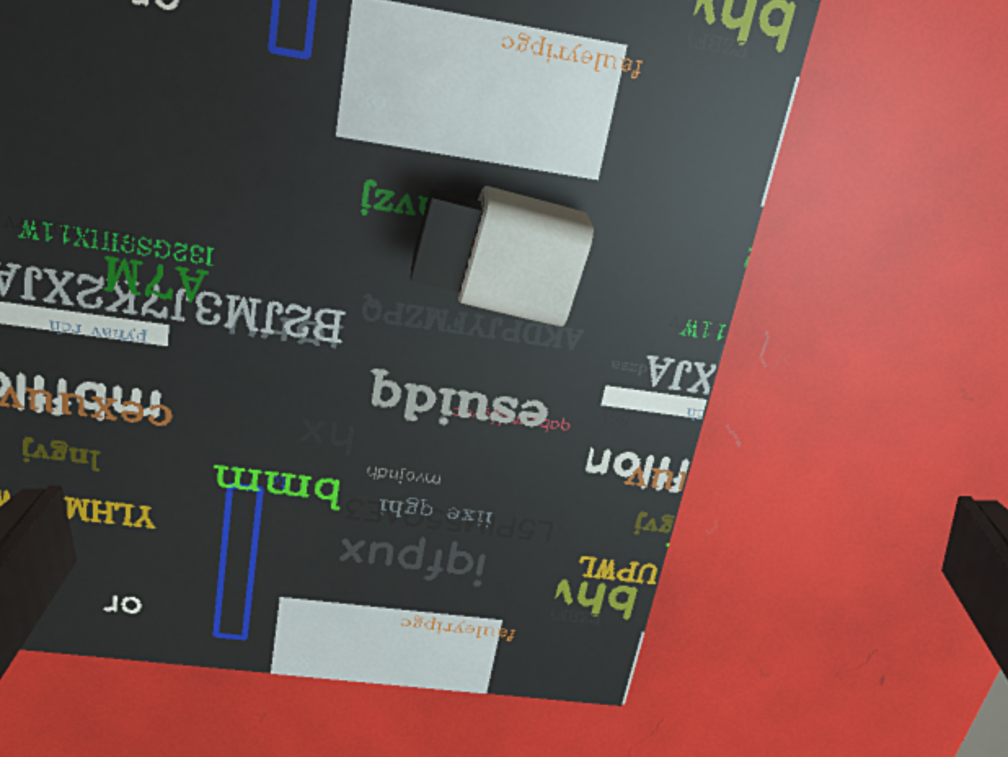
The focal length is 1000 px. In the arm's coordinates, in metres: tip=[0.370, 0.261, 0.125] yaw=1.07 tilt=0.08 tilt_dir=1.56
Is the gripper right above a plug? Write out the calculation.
Plug: pixel (504, 252)
Where the gripper would land: (476, 227)
Error right in the picture ~ 0.006 m
Error up in the picture ~ -0.005 m
Picture right, in the arm's axes = (cos(yaw), sin(yaw)) = (cos(1.07), sin(1.07)) = (0.480, 0.877)
Picture up, in the arm's axes = (-sin(yaw), cos(yaw)) = (-0.877, 0.480)
Move = error right * picture right + error up * picture up = 0.006 * (0.480, 0.877) + (-0.005) * (-0.877, 0.480) = (0.007, 0.003) m
New position = tip + move = (0.370, 0.261) + (0.007, 0.003) = (0.377, 0.264) m
Distance to move = sqrt(0.007**2 + 0.003**2) = 0.008 m
Lined up (within 0.02 m)? 0.008 < 0.02, so yes
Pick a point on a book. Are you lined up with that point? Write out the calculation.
Book: pixel (273, 225)
Where the gripper would land: (476, 227)
Error right in the picture ~ -0.042 m
Error up in the picture ~ -0.005 m
Picture right, in the arm's axes = (cos(yaw), sin(yaw)) = (cos(1.07), sin(1.07)) = (0.480, 0.877)
Picture up, in the arm's axes = (-sin(yaw), cos(yaw)) = (-0.877, 0.480)
Move = error right * picture right + error up * picture up = -0.042 * (0.480, 0.877) + (-0.005) * (-0.877, 0.480) = (-0.016, -0.039) m
New position = tip + move = (0.370, 0.261) + (-0.016, -0.039) = (0.354, 0.222) m
Distance to move = sqrt((-0.016)**2 + (-0.039)**2) = 0.042 m
Lined up (within 0.02 m)? 0.042 >= 0.02, so no
